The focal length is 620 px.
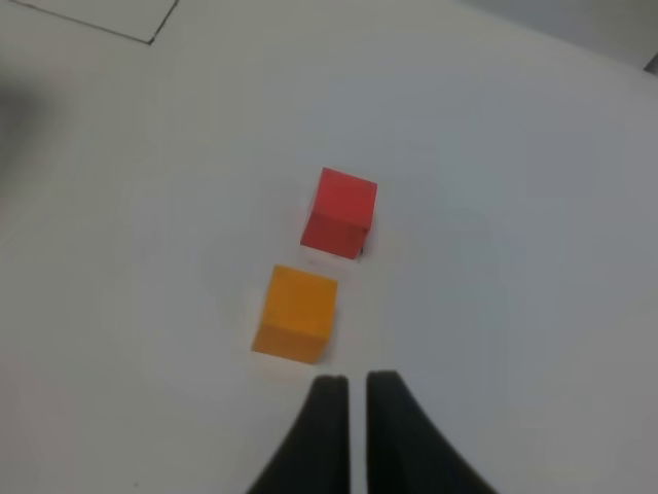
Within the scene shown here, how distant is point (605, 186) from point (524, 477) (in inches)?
11.44

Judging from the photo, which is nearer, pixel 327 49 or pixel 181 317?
pixel 181 317

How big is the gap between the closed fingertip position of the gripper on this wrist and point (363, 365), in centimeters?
27.4

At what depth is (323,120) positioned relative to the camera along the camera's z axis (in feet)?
1.668

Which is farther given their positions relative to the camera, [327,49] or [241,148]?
[327,49]

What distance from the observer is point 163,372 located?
0.353 metres

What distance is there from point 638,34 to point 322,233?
477 millimetres

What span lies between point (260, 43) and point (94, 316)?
291 millimetres

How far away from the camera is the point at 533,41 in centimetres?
66.5

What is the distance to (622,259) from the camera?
0.508 meters

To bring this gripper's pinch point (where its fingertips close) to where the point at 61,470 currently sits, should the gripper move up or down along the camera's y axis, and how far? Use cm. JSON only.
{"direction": "down", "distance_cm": 8.0}

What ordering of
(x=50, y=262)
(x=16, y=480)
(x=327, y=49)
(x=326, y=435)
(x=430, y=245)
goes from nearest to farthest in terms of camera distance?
1. (x=326, y=435)
2. (x=16, y=480)
3. (x=50, y=262)
4. (x=430, y=245)
5. (x=327, y=49)

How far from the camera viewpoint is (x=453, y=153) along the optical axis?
1.734 ft

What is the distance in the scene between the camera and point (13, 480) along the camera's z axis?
303mm

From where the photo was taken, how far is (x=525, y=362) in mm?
425

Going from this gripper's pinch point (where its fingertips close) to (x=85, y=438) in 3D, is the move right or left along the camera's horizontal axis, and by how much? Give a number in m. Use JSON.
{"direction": "left", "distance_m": 0.128}

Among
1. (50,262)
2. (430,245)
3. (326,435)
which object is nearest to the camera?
(326,435)

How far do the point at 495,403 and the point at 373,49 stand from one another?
0.342 metres

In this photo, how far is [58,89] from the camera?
452 mm

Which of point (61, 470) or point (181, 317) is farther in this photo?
point (181, 317)

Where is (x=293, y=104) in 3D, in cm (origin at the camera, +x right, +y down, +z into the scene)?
(-3.1, -11.7, 51.0)

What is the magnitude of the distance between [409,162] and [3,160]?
293 millimetres

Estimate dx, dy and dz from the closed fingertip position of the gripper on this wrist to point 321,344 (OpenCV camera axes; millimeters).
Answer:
(-8, 25, 235)

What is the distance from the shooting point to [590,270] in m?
0.492

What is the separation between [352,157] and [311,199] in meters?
0.060

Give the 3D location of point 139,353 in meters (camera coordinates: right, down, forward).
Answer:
(-0.108, 0.060, 0.356)

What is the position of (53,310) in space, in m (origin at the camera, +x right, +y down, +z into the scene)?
(-0.157, 0.035, 0.357)
